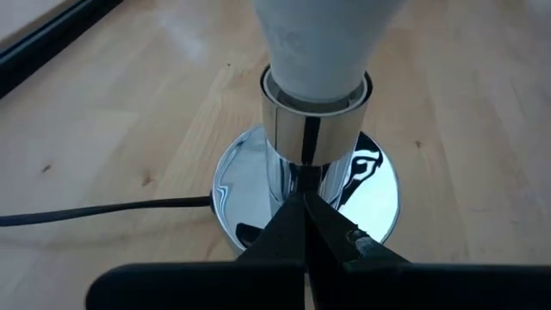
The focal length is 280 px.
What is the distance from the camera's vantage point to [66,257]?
0.461ft

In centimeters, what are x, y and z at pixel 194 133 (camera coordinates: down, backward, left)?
(-1.6, -19.4, 5.8)

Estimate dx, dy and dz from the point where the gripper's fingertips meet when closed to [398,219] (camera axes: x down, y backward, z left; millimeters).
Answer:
(14, -40, -55)

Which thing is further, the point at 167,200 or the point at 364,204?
the point at 167,200

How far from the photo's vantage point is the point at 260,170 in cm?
14.3

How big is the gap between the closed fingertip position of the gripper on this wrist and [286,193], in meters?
0.01

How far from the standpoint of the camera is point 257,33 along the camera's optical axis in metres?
0.28

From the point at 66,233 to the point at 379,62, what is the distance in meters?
0.26

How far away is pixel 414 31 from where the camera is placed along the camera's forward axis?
27.4 cm

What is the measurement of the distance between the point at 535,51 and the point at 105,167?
36.2cm

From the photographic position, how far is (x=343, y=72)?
0.08 meters

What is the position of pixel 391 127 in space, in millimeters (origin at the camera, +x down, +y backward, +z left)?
(-21, -192, -78)

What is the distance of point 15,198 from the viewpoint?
16.4 centimetres

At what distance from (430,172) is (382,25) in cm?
12.8

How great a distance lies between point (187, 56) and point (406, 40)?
20.7 cm

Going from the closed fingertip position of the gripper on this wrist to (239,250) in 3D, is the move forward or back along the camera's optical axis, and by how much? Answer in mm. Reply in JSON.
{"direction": "forward", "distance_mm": 31}

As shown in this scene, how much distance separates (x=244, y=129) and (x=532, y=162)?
0.18 metres

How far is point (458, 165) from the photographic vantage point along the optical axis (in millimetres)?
170

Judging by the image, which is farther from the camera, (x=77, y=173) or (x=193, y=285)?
(x=77, y=173)

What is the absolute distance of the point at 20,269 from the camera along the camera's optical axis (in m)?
0.14

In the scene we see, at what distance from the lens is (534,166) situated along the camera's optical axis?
16.8 centimetres

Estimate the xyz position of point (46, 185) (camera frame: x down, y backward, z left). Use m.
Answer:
(0.017, -0.169, 0.142)

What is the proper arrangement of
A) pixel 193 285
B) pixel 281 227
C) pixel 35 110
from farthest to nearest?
pixel 35 110 → pixel 281 227 → pixel 193 285

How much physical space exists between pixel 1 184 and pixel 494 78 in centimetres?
35.9

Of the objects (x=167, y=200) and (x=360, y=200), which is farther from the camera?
(x=167, y=200)

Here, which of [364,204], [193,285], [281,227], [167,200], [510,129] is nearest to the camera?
[193,285]

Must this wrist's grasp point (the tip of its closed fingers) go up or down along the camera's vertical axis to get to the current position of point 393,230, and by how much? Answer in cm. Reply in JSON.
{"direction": "down", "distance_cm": 1.9}
